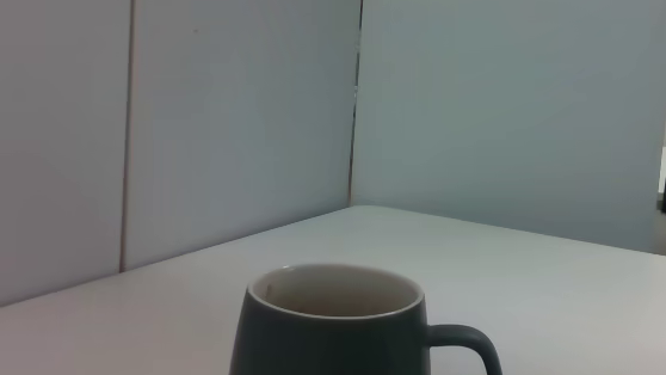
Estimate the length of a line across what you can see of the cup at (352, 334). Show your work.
Actual span ~ 11.0 cm
Endpoints: (235, 334), (485, 334)
Span in pixels = 485 - 235 = 250 px
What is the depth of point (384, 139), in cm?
94.5
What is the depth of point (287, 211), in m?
0.827
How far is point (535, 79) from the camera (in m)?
0.894
